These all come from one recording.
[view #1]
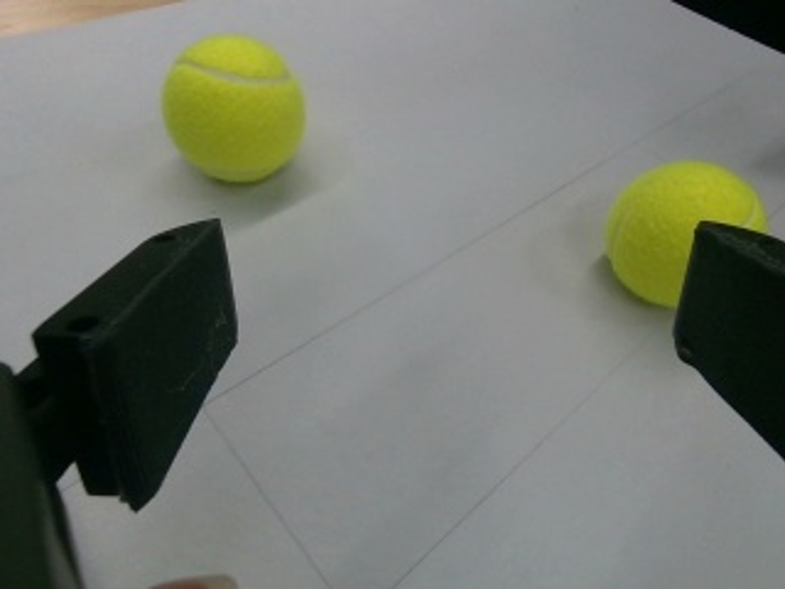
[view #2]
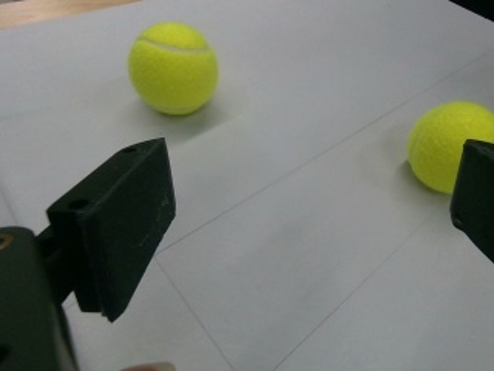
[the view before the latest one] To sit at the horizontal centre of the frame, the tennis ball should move right.
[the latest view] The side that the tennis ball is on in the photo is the left.
